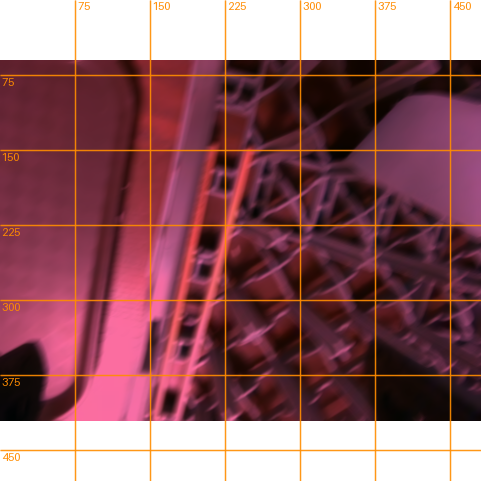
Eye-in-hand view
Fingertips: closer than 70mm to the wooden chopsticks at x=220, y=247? No.
